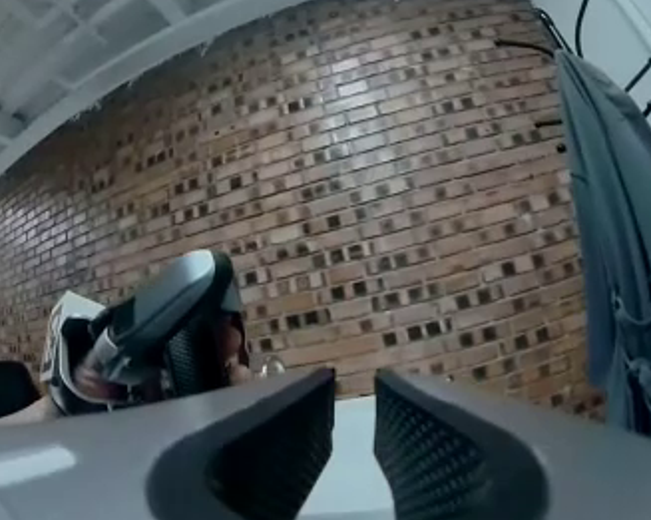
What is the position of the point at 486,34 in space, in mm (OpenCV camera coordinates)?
(636, -893, 903)

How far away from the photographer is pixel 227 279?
0.583 ft

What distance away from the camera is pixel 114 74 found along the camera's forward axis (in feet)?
4.225

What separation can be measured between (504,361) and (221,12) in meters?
1.837

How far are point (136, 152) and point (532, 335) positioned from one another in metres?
1.767

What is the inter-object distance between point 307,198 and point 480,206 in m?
0.588

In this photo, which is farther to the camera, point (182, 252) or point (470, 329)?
point (182, 252)

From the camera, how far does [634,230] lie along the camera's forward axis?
0.327 meters

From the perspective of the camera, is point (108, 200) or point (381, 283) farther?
point (108, 200)

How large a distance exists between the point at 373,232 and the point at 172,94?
1146 millimetres

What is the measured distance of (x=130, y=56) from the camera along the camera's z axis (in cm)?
121.5

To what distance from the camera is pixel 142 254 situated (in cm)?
119.1

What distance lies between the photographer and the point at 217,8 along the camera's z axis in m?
1.070

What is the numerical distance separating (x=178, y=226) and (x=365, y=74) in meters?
0.947

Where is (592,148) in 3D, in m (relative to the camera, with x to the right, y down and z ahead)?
(0.443, -0.177, 0.368)

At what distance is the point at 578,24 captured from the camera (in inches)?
17.09

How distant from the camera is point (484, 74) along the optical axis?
2.958 feet

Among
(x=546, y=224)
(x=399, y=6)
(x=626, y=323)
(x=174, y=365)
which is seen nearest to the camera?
(x=174, y=365)

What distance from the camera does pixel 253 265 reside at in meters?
1.063

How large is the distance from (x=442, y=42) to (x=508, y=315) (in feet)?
3.438

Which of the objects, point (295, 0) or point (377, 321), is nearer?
point (377, 321)

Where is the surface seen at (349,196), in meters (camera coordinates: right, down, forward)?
(0.079, -0.215, 0.996)

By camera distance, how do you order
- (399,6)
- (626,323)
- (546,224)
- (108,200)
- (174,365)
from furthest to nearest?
(108,200), (399,6), (546,224), (626,323), (174,365)
